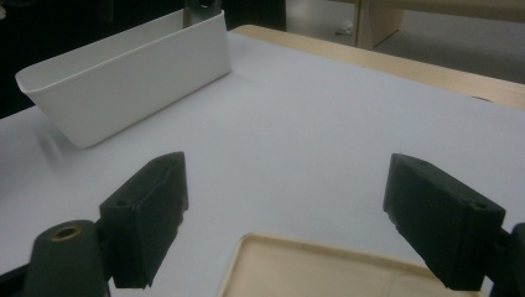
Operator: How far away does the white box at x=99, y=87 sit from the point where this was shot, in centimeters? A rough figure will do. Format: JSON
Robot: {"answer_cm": 33}
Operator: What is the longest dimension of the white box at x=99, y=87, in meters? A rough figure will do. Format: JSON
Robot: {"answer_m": 0.26}
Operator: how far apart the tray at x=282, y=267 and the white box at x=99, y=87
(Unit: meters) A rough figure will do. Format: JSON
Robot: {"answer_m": 0.30}
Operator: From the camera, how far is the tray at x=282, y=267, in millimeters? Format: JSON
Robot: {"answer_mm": 207}
